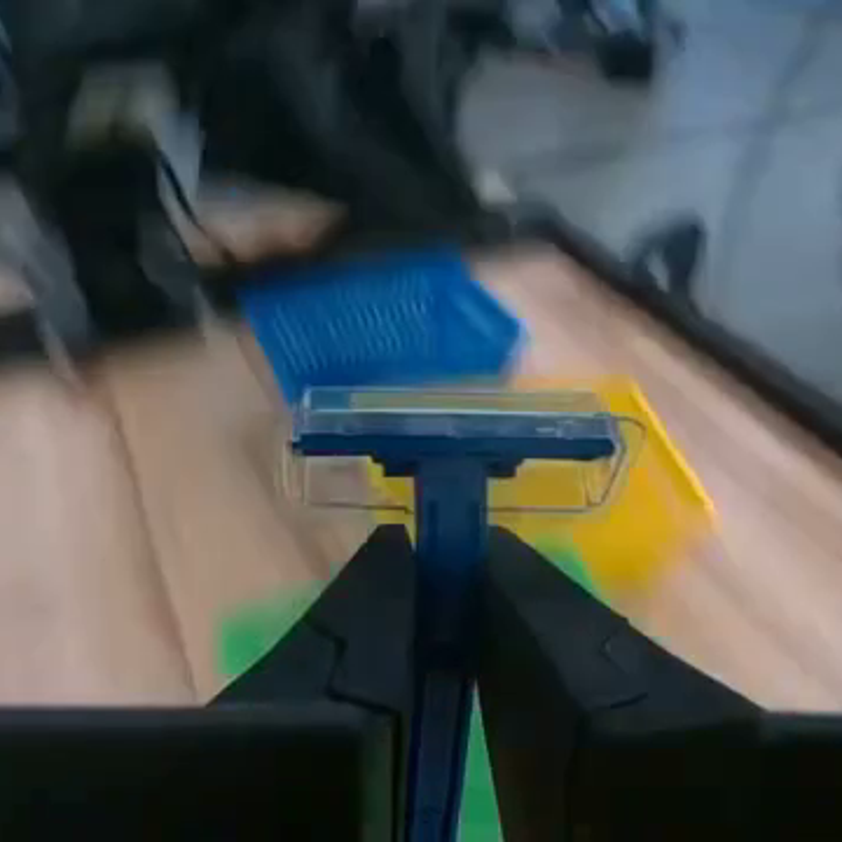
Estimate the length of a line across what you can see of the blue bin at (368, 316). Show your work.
Real size ≈ 15.9 cm
Edges: (255, 338), (503, 305)
Size in the image = √((503 - 255)² + (338 - 305)²) = 250 px
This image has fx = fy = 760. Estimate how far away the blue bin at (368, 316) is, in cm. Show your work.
Depth = focal length · real size / size in the image = 760 · 15.9 / 250 = 48.3 cm
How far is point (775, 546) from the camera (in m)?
0.399
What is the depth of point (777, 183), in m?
2.872
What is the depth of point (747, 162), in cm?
305.3
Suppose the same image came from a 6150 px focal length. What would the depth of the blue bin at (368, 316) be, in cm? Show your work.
Depth = focal length · real size / size in the image = 6150 · 15.9 / 250 = 391.1 cm
